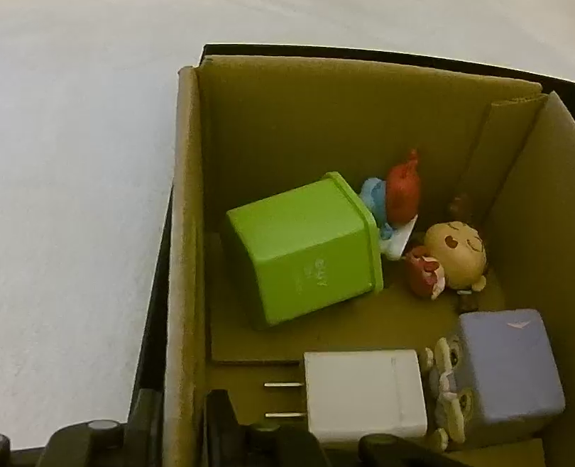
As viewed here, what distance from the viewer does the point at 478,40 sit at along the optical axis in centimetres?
40.0

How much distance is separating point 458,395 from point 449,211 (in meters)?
0.09

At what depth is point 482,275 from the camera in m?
0.23

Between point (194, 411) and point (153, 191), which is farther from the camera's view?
point (153, 191)

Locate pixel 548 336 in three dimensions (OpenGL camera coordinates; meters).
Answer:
(0.111, -0.040, -0.200)

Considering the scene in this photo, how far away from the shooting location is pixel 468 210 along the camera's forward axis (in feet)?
0.81

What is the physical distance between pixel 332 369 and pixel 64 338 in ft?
0.39

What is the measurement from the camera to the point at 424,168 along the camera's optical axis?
0.748ft

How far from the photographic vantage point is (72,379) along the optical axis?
0.21 meters

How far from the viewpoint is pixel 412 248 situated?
0.782 ft

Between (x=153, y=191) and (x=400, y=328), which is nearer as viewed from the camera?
(x=400, y=328)

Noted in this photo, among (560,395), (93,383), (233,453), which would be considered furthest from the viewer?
(93,383)

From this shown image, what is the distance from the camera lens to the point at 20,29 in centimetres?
37.6

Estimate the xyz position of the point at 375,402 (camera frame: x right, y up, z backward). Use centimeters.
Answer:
(3.4, -6.1, -18.7)

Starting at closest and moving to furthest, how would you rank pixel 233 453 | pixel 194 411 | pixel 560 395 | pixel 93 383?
1. pixel 233 453
2. pixel 194 411
3. pixel 560 395
4. pixel 93 383

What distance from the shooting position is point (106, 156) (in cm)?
28.9

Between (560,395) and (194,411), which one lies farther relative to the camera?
(560,395)

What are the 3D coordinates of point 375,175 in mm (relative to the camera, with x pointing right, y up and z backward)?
(38, 25, -227)

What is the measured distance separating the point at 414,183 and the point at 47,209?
18.7 cm

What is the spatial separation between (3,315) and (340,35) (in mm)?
306

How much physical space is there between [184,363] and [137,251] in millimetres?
146

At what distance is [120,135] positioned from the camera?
0.30 m

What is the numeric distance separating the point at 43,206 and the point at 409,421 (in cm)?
21.2
